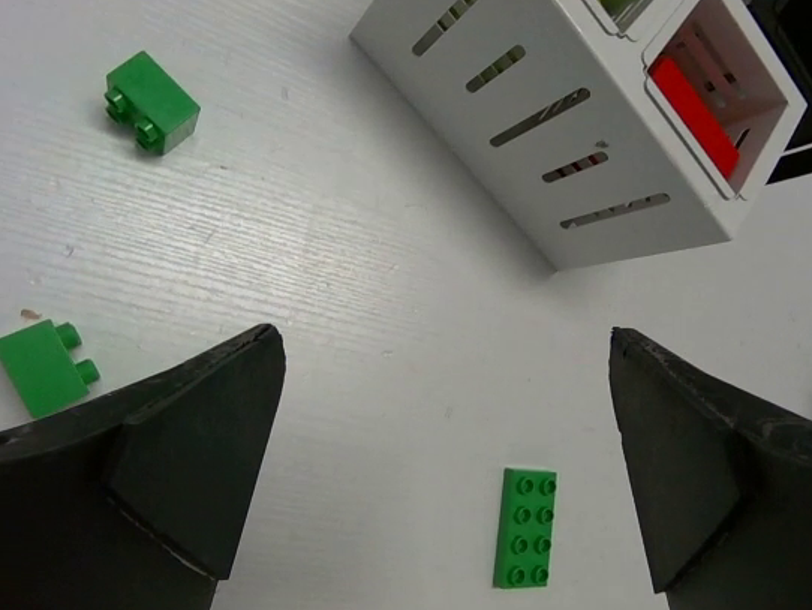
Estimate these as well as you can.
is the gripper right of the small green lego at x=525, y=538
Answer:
nope
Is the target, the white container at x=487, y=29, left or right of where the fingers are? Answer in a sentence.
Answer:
Measured against the claw, the white container at x=487, y=29 lies right.
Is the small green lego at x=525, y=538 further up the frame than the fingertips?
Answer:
Nope.
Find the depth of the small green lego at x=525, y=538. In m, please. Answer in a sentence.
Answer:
The camera depth at the small green lego at x=525, y=538 is 0.328 m.
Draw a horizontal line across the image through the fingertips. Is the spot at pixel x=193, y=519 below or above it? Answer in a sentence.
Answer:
The spot at pixel x=193, y=519 appears below the fingertips in the image.
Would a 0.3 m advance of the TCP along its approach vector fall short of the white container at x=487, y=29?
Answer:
nope
